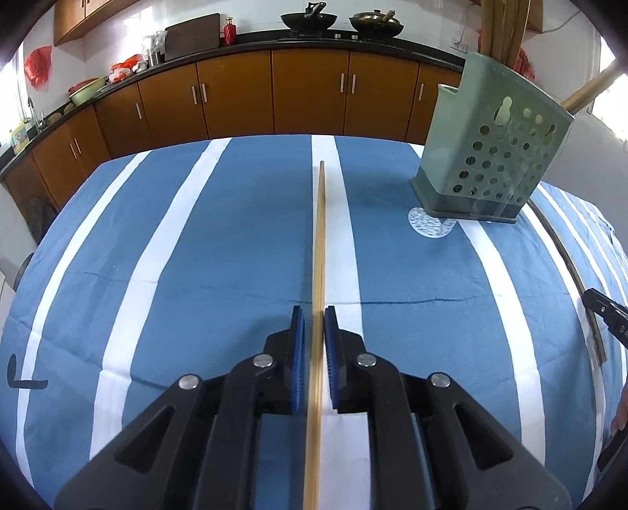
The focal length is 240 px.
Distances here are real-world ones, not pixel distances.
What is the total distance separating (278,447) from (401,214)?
0.181 metres

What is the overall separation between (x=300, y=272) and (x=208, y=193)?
120mm

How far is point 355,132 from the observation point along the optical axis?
46.85 inches

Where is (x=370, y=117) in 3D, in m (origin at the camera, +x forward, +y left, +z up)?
(1.118, -0.306, 0.745)

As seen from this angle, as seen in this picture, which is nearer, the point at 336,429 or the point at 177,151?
the point at 336,429

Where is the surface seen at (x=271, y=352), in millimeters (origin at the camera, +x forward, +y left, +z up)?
(85, 16, -37)

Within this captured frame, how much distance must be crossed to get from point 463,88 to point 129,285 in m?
0.268

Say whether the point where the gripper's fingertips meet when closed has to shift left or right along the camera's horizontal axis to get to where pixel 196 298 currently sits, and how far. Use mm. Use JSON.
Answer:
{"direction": "left", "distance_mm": 71}

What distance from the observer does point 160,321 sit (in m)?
0.120

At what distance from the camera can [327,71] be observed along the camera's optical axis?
91.4 centimetres

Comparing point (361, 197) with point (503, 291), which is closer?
point (503, 291)

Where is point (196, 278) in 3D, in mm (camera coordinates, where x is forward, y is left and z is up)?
(141, 75, -14)

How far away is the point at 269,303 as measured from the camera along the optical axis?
0.133 m

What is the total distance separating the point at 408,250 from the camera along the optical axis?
0.527 feet

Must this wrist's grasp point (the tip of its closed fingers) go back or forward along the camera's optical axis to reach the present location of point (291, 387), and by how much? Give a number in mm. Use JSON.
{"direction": "back", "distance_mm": 61}

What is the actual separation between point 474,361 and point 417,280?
6.5cm

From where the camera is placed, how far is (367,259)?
155mm

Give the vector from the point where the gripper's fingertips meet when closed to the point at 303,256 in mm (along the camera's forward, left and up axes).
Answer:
(24, 6, 34)

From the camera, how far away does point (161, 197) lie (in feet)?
0.639

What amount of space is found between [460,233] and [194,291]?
0.673 feet

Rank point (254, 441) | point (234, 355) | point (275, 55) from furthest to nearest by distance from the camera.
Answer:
point (275, 55) > point (234, 355) > point (254, 441)

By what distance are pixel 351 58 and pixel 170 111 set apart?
0.978m

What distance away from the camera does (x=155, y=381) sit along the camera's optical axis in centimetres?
9.7

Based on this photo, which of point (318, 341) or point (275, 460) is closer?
point (275, 460)

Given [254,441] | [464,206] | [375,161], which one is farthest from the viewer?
[375,161]

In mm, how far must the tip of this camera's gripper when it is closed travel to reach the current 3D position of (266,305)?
27

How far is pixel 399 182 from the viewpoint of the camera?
0.706 feet
